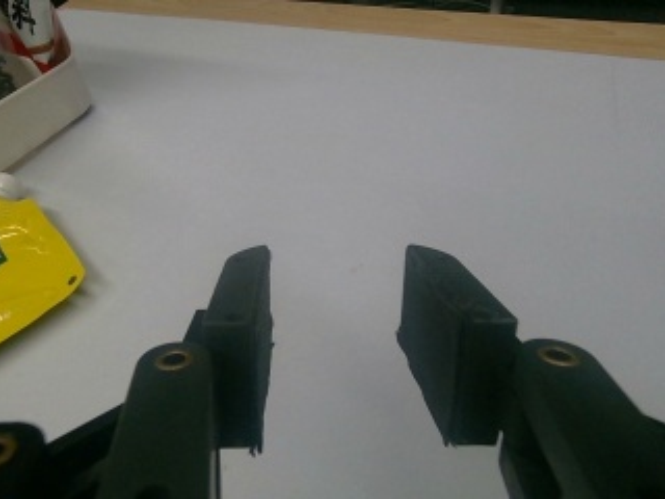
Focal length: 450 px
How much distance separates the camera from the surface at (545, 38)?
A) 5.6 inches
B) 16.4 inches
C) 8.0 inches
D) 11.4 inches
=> B)
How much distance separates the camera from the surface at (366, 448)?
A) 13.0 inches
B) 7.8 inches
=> B)
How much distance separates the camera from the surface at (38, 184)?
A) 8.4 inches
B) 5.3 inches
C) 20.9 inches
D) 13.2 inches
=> D)
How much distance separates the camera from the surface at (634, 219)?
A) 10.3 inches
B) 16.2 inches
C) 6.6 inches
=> A)
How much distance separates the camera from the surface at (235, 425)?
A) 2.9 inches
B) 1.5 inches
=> A)
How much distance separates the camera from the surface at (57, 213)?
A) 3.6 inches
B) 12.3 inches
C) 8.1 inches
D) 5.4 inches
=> B)
